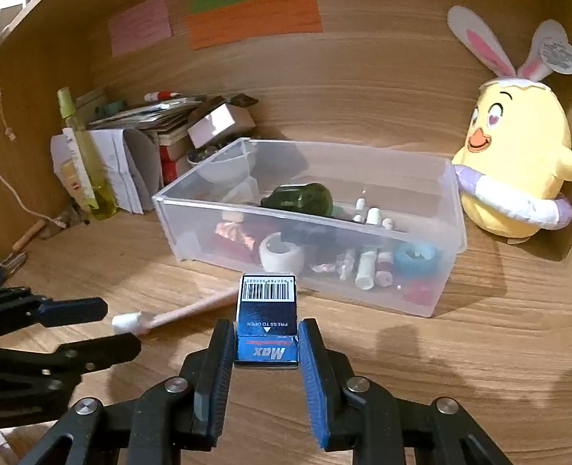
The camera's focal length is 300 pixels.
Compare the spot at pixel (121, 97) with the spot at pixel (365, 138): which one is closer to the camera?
spot at pixel (365, 138)
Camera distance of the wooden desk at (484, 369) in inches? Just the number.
6.4
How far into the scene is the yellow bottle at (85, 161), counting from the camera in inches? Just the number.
13.9
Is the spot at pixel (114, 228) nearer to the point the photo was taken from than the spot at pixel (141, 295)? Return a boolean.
False
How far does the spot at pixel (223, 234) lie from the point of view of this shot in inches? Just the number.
9.7
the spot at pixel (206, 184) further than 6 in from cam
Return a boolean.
True
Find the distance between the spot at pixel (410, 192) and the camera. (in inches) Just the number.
12.4
